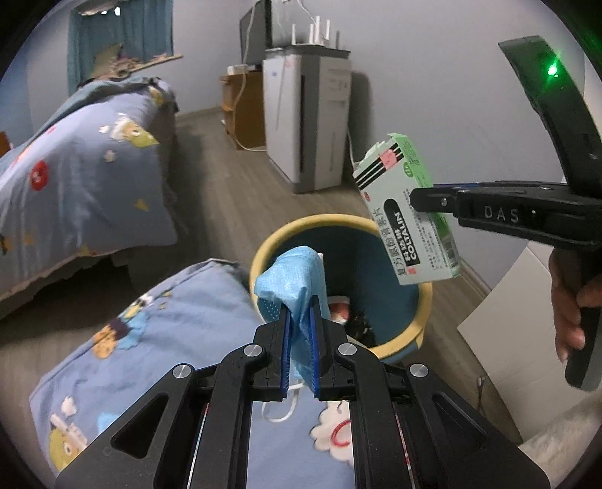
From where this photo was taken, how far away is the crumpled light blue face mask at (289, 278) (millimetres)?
around 111 mm
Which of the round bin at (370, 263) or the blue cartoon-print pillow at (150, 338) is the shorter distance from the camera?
the blue cartoon-print pillow
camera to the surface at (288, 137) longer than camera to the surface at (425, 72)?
yep
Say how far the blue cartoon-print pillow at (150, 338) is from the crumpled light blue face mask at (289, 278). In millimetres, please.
around 272 mm
